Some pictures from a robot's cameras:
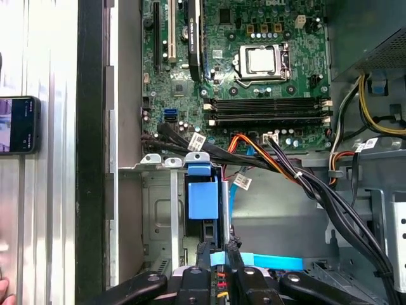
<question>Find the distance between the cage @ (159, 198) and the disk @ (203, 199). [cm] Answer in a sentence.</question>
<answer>distance from the cage @ (159, 198) to the disk @ (203, 199) is roughly 17.0 cm</answer>
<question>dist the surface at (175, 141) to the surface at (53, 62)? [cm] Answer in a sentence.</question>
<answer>The surface at (175, 141) and the surface at (53, 62) are 23.5 cm apart.</answer>
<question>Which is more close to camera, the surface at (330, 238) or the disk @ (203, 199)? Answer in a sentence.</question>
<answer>Out of the surface at (330, 238) and the disk @ (203, 199), closest to the camera is the disk @ (203, 199).</answer>
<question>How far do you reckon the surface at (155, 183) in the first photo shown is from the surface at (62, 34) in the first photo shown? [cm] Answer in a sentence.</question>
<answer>Measured point to point, the surface at (155, 183) in the first photo shown and the surface at (62, 34) in the first photo shown are 25.5 cm apart.</answer>
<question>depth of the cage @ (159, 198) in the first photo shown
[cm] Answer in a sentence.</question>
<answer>In camera coordinates, the cage @ (159, 198) in the first photo shown has a depth of 33.8 cm.</answer>
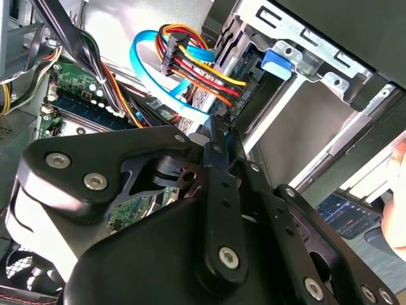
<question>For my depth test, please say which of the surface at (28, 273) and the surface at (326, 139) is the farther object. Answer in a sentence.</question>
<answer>Comparing the surface at (326, 139) and the surface at (28, 273), the more distant object is the surface at (28, 273).</answer>
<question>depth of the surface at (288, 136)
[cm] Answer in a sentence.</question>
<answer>The surface at (288, 136) sits 24.6 cm from the camera.</answer>
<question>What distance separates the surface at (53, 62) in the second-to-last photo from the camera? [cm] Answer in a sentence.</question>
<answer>Looking through the camera, the surface at (53, 62) in the second-to-last photo is about 35.6 cm away.</answer>
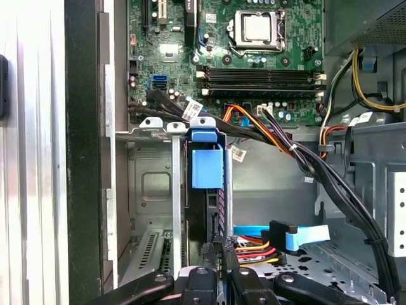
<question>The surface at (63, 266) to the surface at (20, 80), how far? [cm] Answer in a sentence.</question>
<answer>The straight-line distance between the surface at (63, 266) and the surface at (20, 80) is 23.9 cm.</answer>
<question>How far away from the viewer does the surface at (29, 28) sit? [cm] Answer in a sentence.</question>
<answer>The z-distance from the camera to the surface at (29, 28) is 30.7 cm.</answer>
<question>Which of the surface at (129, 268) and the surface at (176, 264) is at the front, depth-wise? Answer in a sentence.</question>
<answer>In the comparison between the surface at (129, 268) and the surface at (176, 264), the closer to the camera is the surface at (176, 264).</answer>
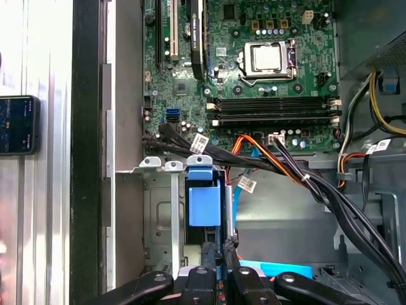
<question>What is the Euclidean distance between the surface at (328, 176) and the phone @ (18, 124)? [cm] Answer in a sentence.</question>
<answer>The estimated distance from the phone @ (18, 124) to the surface at (328, 176) is 41.1 cm.</answer>
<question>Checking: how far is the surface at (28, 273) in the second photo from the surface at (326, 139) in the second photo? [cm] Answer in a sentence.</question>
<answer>The distance separating the surface at (28, 273) in the second photo and the surface at (326, 139) in the second photo is roughly 37.7 cm.</answer>
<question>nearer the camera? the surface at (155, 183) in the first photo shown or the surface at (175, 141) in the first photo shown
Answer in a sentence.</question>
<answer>Comparing the surface at (155, 183) in the first photo shown and the surface at (175, 141) in the first photo shown, the smaller distance from the camera belongs to the surface at (175, 141) in the first photo shown.</answer>
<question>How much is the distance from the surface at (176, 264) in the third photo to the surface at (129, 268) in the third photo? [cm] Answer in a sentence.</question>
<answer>Going straight from the surface at (176, 264) in the third photo to the surface at (129, 268) in the third photo covers 6.7 cm.</answer>
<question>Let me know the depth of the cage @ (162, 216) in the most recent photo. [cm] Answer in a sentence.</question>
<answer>The scene depth at the cage @ (162, 216) in the most recent photo is 32.7 cm.</answer>
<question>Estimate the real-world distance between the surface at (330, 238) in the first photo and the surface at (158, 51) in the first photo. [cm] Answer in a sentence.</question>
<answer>A straight line from the surface at (330, 238) in the first photo to the surface at (158, 51) in the first photo would be 31.1 cm long.</answer>
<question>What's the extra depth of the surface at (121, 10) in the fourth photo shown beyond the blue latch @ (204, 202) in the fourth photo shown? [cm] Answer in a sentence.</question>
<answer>The depth of the surface at (121, 10) in the fourth photo shown minus the depth of the blue latch @ (204, 202) in the fourth photo shown comes out to 8.2 cm.</answer>
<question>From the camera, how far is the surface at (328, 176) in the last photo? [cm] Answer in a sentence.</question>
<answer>The camera sees the surface at (328, 176) in the last photo at a depth of 31.6 cm.</answer>
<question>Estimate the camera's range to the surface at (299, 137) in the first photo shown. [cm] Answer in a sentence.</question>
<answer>Relative to the camera, the surface at (299, 137) in the first photo shown sits at a depth of 32.4 cm.</answer>
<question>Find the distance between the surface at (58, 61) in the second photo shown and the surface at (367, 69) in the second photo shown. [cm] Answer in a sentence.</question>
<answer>The surface at (58, 61) in the second photo shown and the surface at (367, 69) in the second photo shown are 29.6 cm apart.</answer>
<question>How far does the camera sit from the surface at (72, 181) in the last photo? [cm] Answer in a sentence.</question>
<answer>The surface at (72, 181) in the last photo appears at a camera distance of 15.8 cm.</answer>
